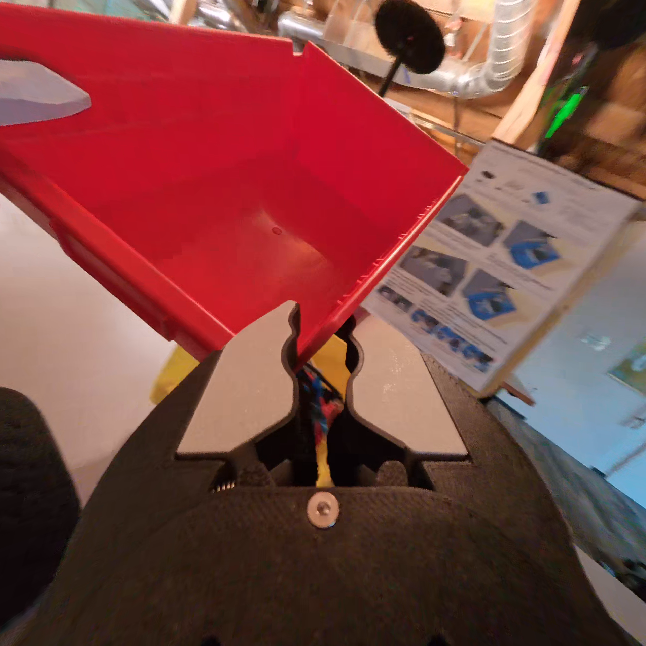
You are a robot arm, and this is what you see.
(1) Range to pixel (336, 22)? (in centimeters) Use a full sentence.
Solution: The distance between the lens and pixel (336, 22) is 312.7 centimeters.
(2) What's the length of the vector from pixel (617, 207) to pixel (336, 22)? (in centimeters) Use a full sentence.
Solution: The straight-line distance between pixel (617, 207) and pixel (336, 22) is 421.8 centimeters.
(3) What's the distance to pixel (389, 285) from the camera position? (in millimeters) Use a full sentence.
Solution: The distance from the camera to pixel (389, 285) is 566 millimeters.
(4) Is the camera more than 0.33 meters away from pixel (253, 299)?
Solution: no
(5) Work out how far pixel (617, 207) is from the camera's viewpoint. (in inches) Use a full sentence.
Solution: The distance from the camera to pixel (617, 207) is 18.9 inches.
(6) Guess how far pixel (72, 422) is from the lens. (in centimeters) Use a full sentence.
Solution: Measured from the camera, pixel (72, 422) is 26.1 centimeters away.
